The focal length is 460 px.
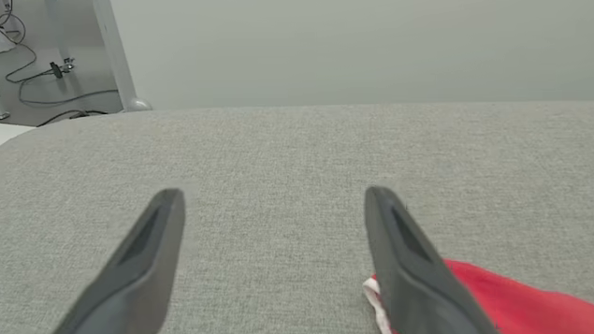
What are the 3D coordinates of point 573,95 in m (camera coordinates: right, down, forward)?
(0.361, -0.093, 0.622)

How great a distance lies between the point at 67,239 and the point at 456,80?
1.730 ft

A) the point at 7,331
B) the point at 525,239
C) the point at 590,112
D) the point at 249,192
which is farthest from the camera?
the point at 590,112

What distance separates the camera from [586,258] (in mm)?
244

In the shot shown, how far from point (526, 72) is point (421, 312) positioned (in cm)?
61.8

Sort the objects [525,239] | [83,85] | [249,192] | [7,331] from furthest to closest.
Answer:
1. [83,85]
2. [249,192]
3. [525,239]
4. [7,331]

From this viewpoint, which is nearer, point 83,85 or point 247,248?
point 247,248

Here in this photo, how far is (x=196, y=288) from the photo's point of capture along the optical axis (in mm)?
241

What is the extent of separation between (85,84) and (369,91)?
1.10m

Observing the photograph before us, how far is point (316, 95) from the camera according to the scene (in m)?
0.67

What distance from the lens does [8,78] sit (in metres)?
1.50

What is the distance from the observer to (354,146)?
0.35 metres

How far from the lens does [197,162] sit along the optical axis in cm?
34.3

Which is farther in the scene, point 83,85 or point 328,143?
point 83,85

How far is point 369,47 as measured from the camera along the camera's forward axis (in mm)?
617

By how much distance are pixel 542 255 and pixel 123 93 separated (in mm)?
638

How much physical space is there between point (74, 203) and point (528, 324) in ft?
0.93

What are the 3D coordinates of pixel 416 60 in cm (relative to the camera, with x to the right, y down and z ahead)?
(15.8, -14.2, 62.1)

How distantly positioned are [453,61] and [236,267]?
0.47 m

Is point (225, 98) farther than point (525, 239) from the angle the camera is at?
Yes

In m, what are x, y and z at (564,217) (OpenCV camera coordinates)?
(0.151, 0.029, 0.269)

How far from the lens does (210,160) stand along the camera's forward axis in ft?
1.13

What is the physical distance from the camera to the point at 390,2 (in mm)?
580
